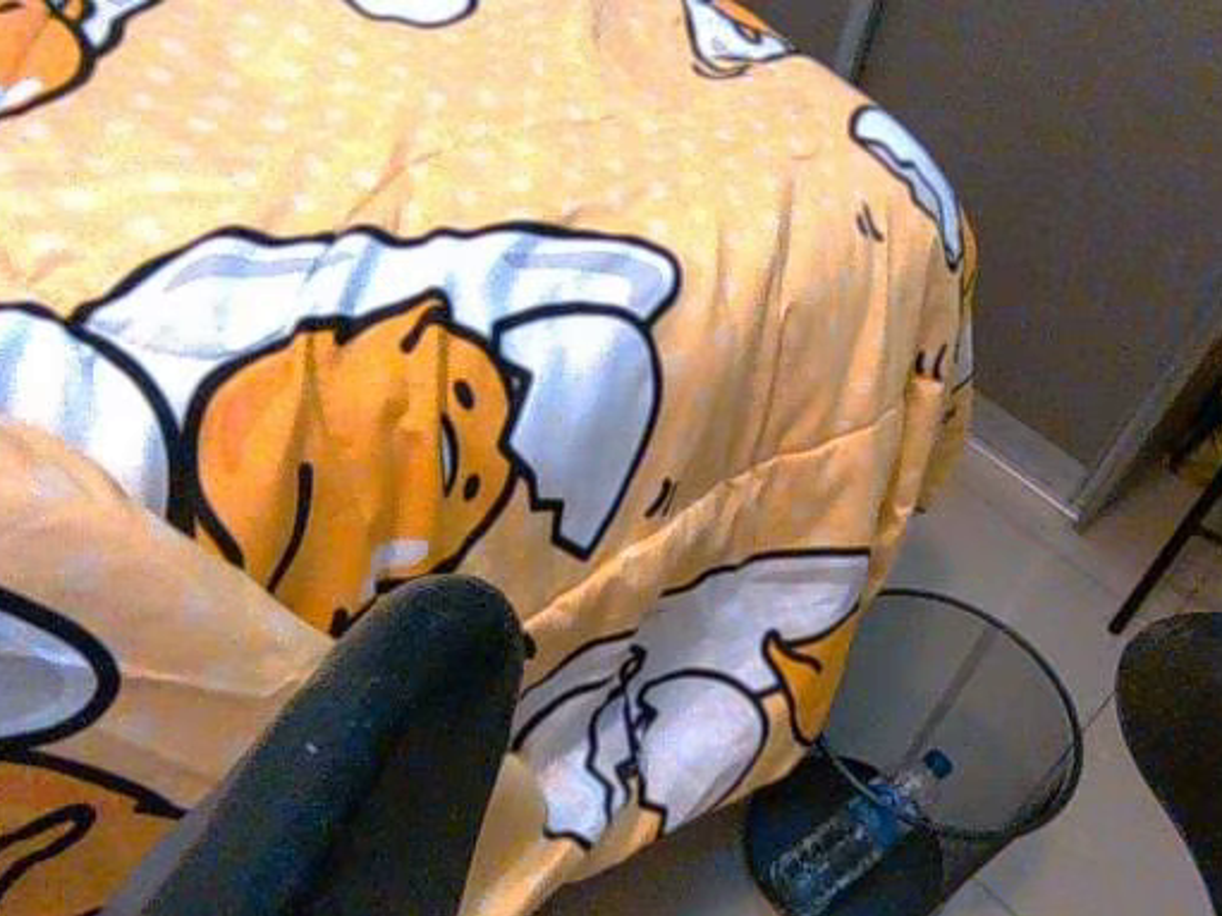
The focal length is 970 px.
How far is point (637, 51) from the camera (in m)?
0.57
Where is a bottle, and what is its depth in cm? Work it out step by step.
Pixel: (840, 850)
Opposite edges: (781, 904), (941, 753)
Span in the image = sqrt((941 - 781)^2 + (904 - 753)^2) = 220 px
Physical span: about 20.6 cm
Depth = focal length * physical span / span in the image = 970 * 20.6 / 220 = 90.8 cm
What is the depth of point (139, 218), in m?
0.36
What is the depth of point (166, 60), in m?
0.43
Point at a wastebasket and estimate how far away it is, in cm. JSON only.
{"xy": [974, 711], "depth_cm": 89.4}
